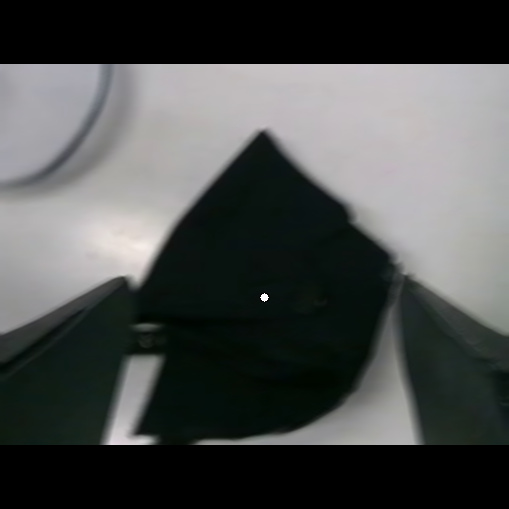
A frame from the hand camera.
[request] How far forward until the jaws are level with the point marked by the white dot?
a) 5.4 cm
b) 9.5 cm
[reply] b)
